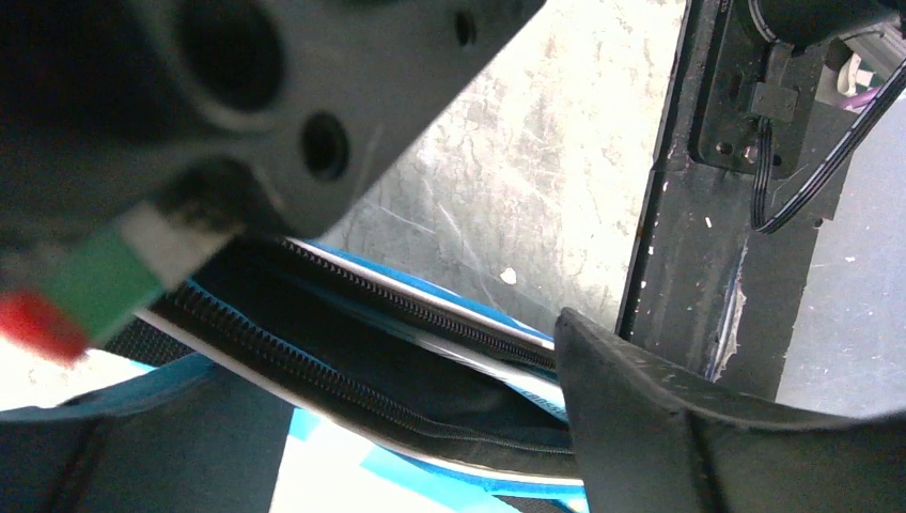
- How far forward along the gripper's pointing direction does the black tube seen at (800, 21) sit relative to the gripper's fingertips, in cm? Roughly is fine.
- Approximately 17 centimetres
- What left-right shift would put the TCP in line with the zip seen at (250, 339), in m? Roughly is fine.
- 0.04 metres to the left
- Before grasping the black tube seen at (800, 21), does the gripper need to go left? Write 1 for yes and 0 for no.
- 0
